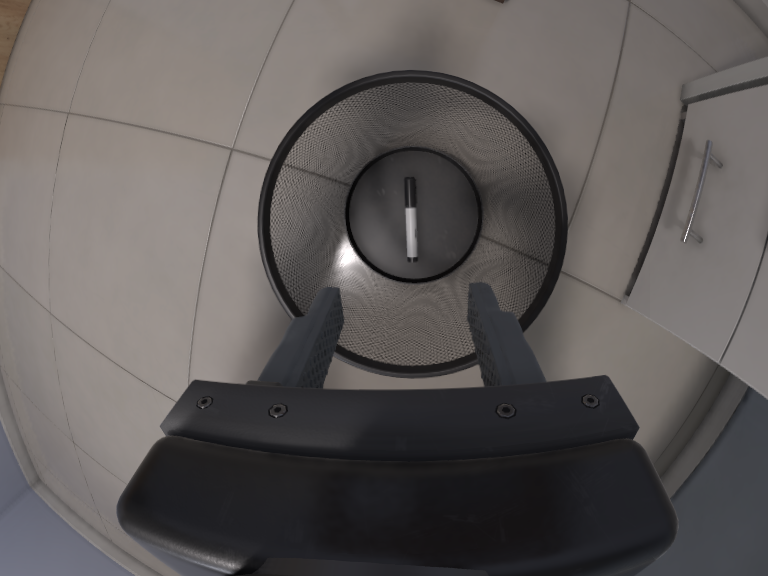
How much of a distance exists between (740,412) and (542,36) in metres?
0.982

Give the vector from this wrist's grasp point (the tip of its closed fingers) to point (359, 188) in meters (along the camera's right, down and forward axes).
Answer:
(-0.050, -0.168, 0.367)

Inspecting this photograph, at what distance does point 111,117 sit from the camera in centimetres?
53.2

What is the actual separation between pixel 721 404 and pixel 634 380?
1.215 feet

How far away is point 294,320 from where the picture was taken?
0.134 metres

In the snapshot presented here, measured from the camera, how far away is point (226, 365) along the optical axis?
64.7 centimetres

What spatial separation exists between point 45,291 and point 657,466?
6.138 feet

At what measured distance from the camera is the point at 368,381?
622 mm

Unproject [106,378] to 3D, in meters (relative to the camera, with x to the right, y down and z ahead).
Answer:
(-0.790, 0.258, 0.715)

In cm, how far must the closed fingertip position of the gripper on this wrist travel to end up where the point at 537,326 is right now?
48.6

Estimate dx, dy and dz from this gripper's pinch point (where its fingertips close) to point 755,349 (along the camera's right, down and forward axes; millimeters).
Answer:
(405, 61, 45)

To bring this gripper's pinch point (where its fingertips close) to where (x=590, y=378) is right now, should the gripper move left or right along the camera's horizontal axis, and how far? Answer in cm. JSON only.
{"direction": "right", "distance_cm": 4.1}

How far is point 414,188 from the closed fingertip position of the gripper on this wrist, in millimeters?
384

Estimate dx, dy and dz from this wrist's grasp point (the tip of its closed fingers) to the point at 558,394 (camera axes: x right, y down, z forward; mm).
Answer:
(30, 17, -96)

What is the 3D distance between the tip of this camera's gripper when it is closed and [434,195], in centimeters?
39.8

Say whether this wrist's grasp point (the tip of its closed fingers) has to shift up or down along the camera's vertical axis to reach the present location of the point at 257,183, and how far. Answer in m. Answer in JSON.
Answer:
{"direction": "up", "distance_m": 0.190}

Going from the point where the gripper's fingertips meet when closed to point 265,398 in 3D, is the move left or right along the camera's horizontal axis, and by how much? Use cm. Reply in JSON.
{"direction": "left", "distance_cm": 3.8}

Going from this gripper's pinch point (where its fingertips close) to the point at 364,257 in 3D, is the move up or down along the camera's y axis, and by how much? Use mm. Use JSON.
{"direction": "up", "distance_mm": 57}

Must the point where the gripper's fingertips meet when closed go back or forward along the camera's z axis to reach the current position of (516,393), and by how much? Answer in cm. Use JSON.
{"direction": "back", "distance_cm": 9.3}

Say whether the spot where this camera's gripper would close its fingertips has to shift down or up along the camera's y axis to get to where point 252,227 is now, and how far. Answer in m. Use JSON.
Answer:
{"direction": "up", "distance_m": 0.115}
